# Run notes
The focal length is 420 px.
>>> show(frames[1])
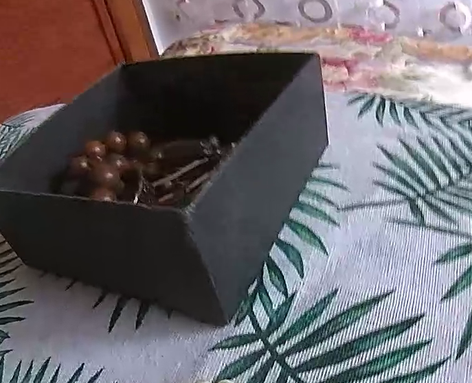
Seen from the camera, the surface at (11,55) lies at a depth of 943 mm.
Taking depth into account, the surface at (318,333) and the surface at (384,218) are 66 mm apart.
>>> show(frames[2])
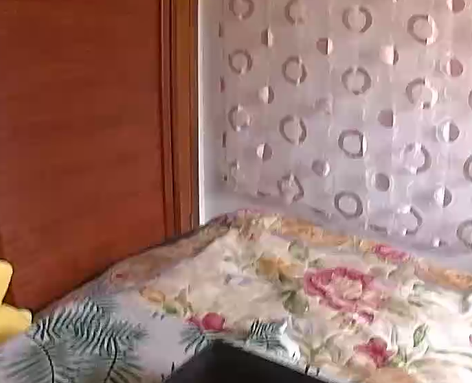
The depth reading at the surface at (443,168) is 1871 mm.
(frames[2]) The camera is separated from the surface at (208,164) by 2524 mm.
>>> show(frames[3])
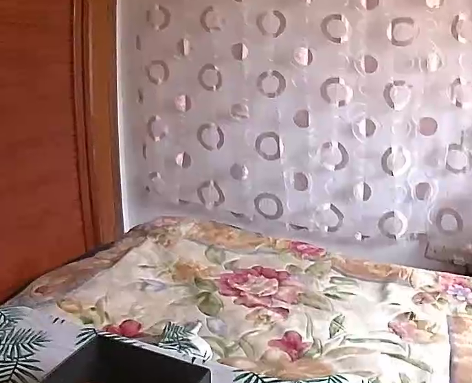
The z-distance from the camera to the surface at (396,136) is 1933 mm.
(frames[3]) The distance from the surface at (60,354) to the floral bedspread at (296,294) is 841 mm.
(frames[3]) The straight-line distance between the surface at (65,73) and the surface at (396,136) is 1461 mm.
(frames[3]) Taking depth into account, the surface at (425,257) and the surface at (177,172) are 1405 mm apart.
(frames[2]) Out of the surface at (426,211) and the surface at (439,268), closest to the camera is the surface at (439,268).
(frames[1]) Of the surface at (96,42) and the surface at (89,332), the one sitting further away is the surface at (96,42).
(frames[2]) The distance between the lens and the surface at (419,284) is 1189 mm.
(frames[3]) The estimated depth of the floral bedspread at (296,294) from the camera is 1175 mm.
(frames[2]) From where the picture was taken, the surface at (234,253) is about 1297 mm away.
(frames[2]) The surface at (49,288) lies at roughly 1066 mm from the camera.
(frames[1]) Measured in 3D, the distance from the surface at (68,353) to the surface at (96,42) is 1254 mm.
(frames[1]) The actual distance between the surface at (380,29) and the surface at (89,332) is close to 2009 mm.
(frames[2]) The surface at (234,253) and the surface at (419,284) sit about 581 mm from each other.
